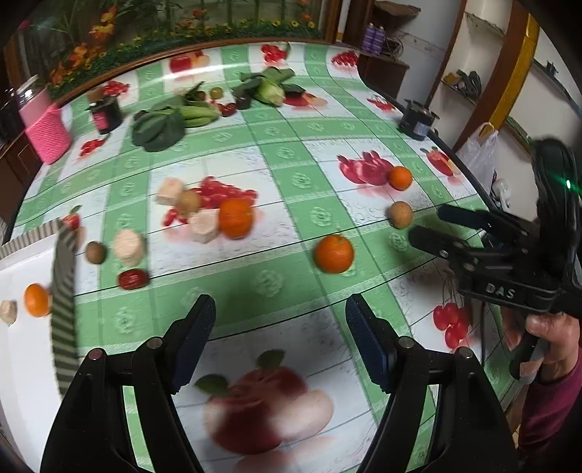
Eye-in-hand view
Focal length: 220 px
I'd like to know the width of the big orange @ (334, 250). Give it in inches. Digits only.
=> 1.2
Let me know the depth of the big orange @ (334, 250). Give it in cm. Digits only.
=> 16.2
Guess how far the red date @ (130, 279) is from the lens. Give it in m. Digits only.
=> 0.146
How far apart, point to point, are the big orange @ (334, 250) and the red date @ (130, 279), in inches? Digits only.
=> 6.3
